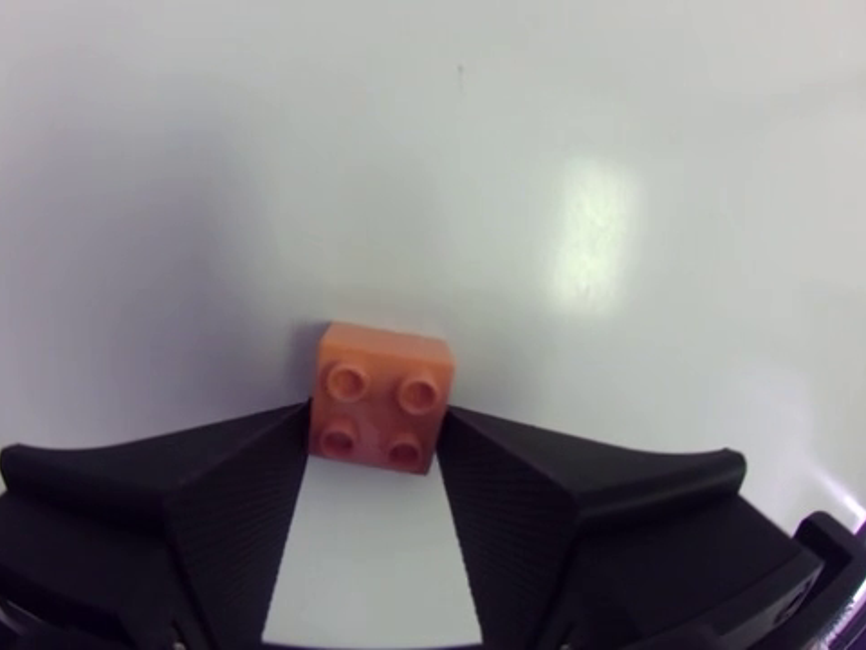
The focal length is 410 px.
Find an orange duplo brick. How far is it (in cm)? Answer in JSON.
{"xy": [385, 372], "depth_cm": 11.3}
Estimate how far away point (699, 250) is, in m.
0.101
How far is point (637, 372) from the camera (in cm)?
11.0
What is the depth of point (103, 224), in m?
0.106
